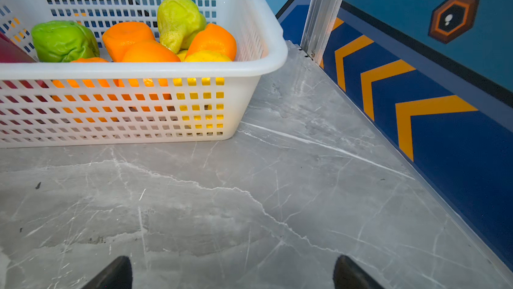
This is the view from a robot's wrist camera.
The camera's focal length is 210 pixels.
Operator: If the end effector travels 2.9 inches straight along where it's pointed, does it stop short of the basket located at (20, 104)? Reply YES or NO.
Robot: YES
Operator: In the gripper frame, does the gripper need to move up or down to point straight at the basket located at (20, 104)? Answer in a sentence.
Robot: It's up.
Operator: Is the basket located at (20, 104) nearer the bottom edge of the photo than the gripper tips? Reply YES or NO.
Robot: NO.
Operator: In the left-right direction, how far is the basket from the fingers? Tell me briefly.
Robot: Around 6.5 inches left.
